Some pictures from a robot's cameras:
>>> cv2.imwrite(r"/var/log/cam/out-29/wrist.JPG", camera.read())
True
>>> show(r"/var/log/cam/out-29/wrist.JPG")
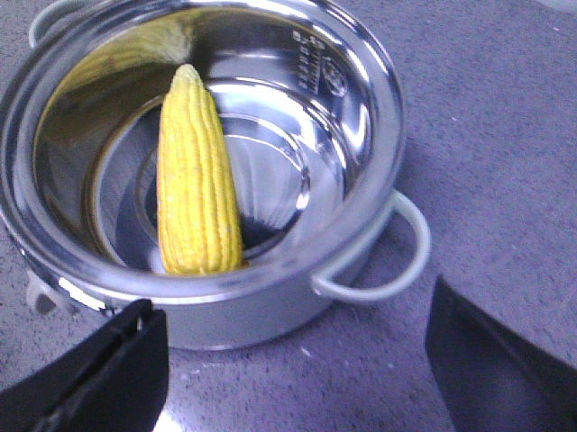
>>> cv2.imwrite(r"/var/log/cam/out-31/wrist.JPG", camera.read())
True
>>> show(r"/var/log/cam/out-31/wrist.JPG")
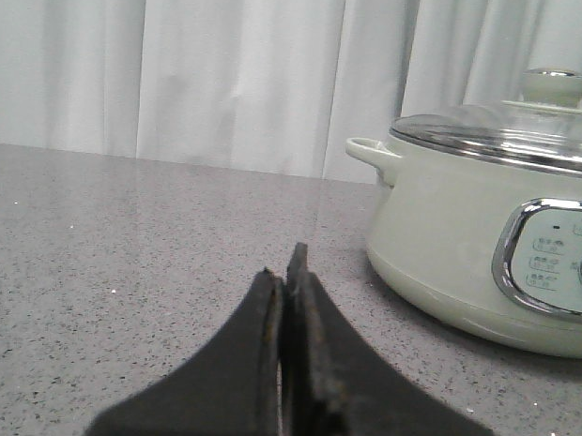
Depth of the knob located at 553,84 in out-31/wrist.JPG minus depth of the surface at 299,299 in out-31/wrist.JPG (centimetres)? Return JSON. {"estimate_cm": 24.2}
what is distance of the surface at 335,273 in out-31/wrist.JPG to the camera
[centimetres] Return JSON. {"estimate_cm": 42.6}
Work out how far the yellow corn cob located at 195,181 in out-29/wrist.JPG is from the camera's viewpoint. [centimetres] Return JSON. {"estimate_cm": 28.5}
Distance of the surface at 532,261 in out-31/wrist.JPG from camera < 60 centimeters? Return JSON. {"estimate": true}
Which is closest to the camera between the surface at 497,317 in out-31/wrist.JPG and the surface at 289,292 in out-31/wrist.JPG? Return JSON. {"estimate": "surface at 289,292 in out-31/wrist.JPG"}
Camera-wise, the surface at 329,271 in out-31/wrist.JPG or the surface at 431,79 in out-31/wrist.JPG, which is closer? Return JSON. {"estimate": "surface at 329,271 in out-31/wrist.JPG"}
